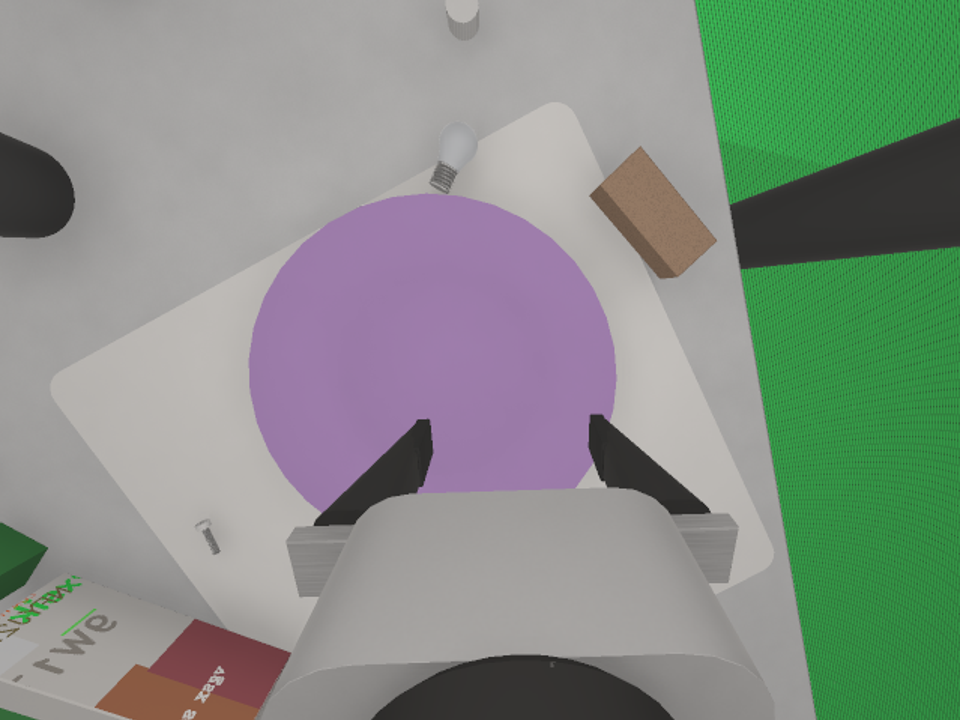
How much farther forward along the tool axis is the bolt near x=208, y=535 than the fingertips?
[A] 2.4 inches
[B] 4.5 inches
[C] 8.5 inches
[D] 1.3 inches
A
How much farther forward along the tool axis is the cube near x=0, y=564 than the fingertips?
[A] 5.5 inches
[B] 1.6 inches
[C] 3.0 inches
B
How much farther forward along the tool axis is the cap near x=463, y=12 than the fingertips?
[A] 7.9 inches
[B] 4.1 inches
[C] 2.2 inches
B
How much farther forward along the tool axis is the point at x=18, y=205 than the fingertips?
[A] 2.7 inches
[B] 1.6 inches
A
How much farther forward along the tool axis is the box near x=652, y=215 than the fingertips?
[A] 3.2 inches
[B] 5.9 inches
A
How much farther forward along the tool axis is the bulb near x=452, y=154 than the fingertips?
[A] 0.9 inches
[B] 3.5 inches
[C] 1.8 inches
B
